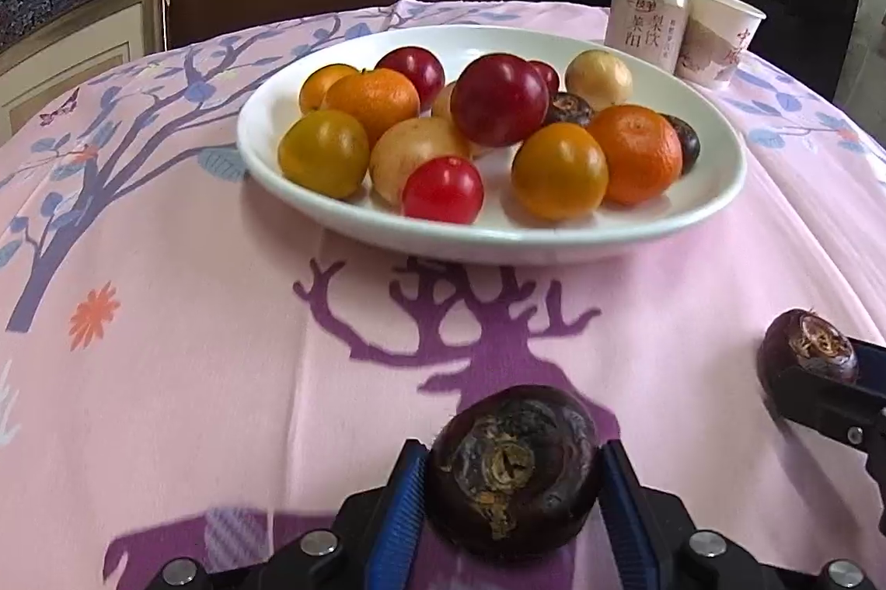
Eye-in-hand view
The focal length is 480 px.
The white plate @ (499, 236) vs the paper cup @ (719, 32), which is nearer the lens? white plate
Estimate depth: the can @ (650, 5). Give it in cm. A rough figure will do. 29
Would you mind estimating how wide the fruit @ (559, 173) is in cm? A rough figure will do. 4
